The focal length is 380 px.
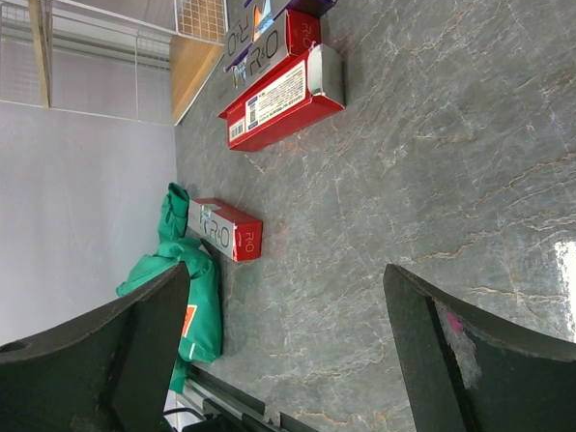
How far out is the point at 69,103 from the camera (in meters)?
0.80

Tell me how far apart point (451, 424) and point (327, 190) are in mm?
292

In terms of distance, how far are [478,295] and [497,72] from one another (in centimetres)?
13.8

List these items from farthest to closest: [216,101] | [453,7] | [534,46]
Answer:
[216,101] → [453,7] → [534,46]

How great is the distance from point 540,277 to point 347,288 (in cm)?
16.5

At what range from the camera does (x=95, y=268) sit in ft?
2.55

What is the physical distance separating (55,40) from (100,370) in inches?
36.92

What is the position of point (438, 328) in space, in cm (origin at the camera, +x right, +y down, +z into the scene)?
(3.8, 2.9, 9.5)

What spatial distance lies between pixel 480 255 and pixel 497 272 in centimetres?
1.4

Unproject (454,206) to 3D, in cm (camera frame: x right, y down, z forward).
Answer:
(11.2, -0.6, 25.1)

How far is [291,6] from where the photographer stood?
360 mm

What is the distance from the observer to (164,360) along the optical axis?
0.12 metres

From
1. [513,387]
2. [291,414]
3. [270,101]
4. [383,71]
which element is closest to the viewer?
[513,387]

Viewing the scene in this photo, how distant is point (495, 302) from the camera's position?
22.7cm

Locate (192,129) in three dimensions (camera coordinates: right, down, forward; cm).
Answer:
(-18.4, -16.6, 73.4)

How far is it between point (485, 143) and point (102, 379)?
9.35 inches

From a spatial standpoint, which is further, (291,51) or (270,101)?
(270,101)

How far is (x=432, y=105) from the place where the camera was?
0.27 meters

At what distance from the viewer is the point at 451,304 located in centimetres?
9.9

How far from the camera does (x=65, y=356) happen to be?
0.222ft

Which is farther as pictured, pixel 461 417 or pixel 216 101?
pixel 216 101

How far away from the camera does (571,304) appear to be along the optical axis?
0.19 m

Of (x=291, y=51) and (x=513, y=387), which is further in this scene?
(x=291, y=51)
